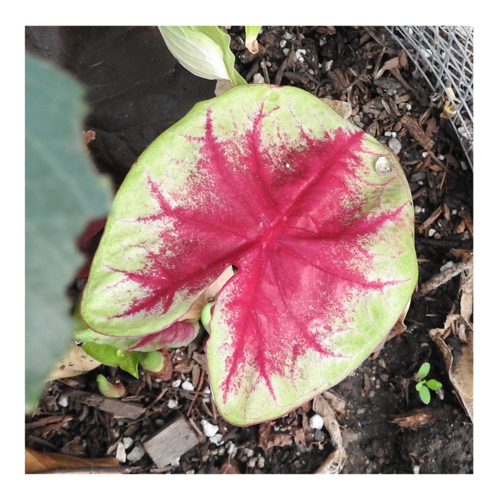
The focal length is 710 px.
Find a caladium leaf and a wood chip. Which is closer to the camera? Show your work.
Caladium leaf: at (273, 239), depth: about 27.5 cm
Wood chip: at (107, 403), depth: about 33.8 cm
Compare the depths: 27.5 < 33.8
Closer: caladium leaf
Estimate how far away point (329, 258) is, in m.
0.272
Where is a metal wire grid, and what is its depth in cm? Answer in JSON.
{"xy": [445, 70], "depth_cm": 32.9}
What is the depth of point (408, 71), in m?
0.355
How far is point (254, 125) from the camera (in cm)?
26.6
